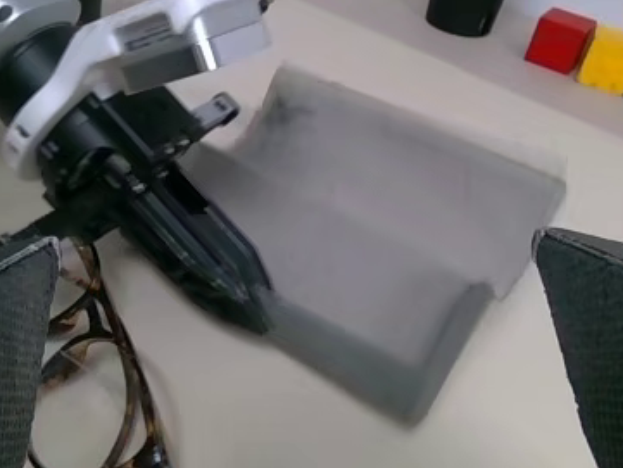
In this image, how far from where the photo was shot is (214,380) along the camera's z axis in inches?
10.19

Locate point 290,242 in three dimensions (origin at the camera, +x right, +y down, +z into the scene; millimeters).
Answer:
(-11, 4, 331)

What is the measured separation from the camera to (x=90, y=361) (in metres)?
0.253

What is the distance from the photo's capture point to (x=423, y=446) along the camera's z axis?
0.256 metres

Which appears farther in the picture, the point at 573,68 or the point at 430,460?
the point at 573,68

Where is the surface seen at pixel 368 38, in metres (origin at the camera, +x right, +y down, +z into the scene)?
(0.047, -0.164, 0.578)

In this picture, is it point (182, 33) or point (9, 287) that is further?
point (182, 33)

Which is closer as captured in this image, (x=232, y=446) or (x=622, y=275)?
(x=622, y=275)

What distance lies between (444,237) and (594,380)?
270mm

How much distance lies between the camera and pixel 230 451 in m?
0.237

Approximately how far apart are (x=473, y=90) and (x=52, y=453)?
0.422 m

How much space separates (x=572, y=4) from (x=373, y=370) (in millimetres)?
492

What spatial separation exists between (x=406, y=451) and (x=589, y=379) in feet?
0.566

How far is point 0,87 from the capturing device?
0.833 ft

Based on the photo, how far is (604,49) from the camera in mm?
552

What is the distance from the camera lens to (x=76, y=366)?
24.9 centimetres

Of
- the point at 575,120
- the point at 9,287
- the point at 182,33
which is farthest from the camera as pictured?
the point at 575,120

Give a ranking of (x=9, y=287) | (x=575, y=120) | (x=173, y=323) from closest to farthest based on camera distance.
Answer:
(x=9, y=287)
(x=173, y=323)
(x=575, y=120)

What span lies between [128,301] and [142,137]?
0.231 feet

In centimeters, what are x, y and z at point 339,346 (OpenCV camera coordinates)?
(1.1, 4.6, 28.5)

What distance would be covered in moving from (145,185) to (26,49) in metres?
0.070

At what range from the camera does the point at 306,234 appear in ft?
1.111

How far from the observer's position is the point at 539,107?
532 millimetres
